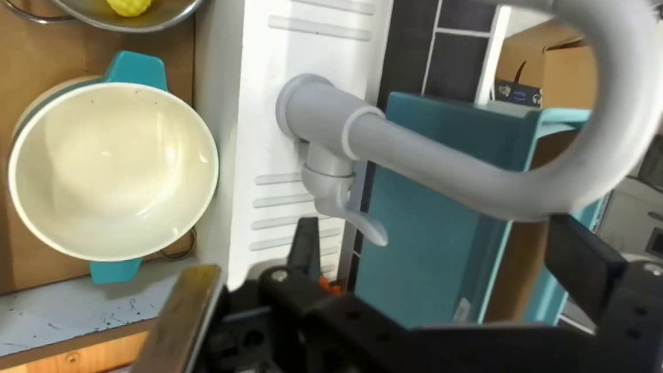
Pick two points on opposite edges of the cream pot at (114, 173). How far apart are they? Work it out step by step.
Actual size ≈ 11.9 cm
Edge pixels: (112, 83), (112, 261)
Size in the image = 261 - 83 = 178 px
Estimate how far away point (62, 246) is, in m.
0.269
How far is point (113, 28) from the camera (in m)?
0.262
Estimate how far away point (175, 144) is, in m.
0.317
